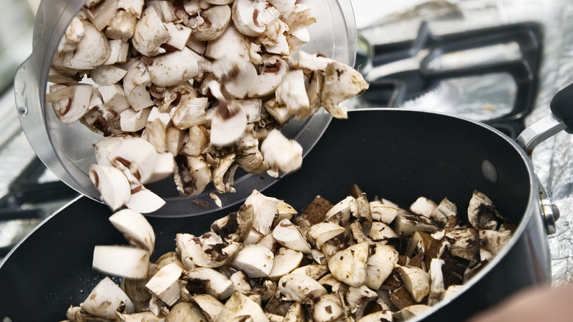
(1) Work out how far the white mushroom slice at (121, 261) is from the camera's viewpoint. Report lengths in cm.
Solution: 42.5cm.
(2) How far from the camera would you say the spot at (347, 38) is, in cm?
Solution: 47.7cm.
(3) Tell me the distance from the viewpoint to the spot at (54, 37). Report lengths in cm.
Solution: 39.8cm.
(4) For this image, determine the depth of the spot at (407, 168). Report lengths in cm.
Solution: 50.5cm.
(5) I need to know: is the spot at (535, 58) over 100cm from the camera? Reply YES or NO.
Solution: NO.
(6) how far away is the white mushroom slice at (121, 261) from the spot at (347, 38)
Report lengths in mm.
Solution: 181mm.
